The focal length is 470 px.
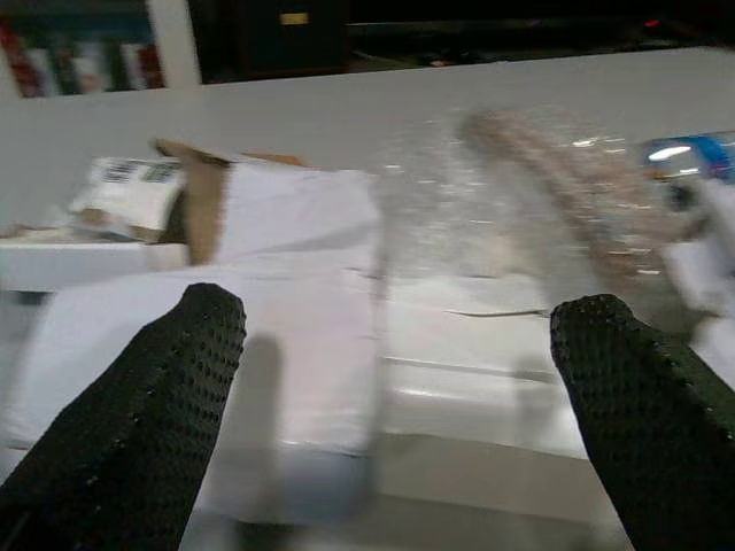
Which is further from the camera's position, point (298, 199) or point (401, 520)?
point (298, 199)

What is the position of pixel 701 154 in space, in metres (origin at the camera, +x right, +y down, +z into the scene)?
(0.202, -0.069, 0.277)

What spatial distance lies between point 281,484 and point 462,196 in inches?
5.02

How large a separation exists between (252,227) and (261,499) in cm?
12.1

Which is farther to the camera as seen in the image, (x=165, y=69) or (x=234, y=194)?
(x=165, y=69)

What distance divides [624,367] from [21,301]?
0.792 ft

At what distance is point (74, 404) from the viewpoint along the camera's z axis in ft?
0.202

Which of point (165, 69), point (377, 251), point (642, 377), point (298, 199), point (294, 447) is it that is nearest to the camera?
point (642, 377)

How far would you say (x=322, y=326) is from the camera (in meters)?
0.135

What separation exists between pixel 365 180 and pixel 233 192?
6.3cm

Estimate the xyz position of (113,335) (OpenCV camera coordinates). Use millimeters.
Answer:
(-71, 19, 131)

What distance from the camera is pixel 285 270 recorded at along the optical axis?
0.150 metres

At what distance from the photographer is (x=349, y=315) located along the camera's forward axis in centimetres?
13.8

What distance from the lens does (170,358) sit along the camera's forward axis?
0.221 feet

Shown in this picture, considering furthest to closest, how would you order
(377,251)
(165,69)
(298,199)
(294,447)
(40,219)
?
(165,69)
(40,219)
(298,199)
(377,251)
(294,447)

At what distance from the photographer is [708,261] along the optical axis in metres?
0.155

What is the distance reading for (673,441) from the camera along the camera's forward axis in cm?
6.6

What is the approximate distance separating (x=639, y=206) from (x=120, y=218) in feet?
0.702

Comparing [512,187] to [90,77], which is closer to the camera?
[512,187]

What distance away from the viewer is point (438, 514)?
0.449 feet

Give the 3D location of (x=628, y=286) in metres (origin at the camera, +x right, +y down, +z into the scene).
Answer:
(0.091, 0.006, 0.160)

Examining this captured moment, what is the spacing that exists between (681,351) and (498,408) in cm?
6.7

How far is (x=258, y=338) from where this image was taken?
133 millimetres
